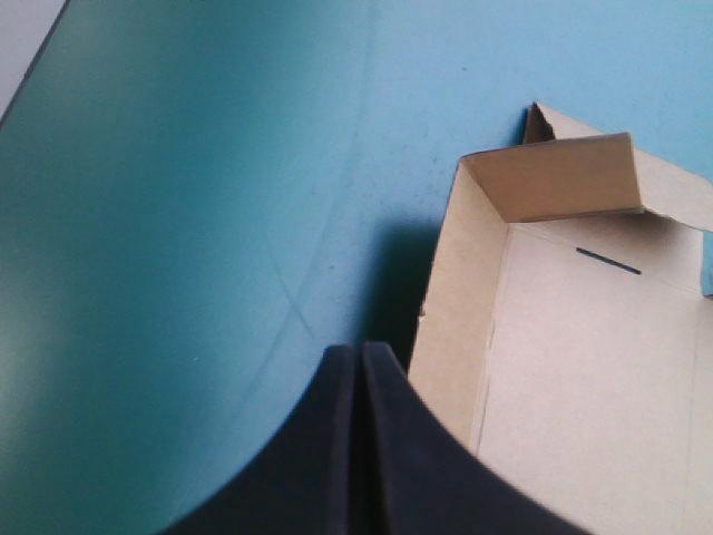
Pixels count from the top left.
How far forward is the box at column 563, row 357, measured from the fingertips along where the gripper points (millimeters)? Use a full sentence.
Along where the gripper points, the separation between its tips and the box at column 563, row 357 is 236 mm.
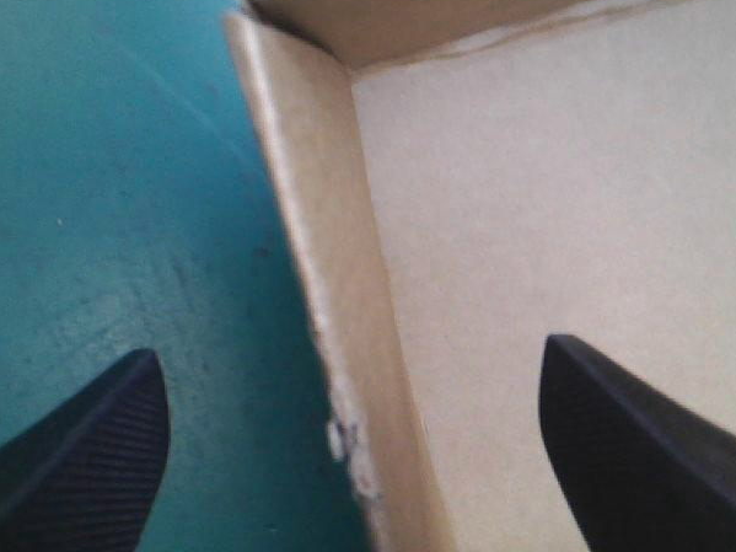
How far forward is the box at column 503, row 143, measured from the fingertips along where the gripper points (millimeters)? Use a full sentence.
Along where the gripper points, the separation between its tips and the box at column 503, row 143 is 77 mm.
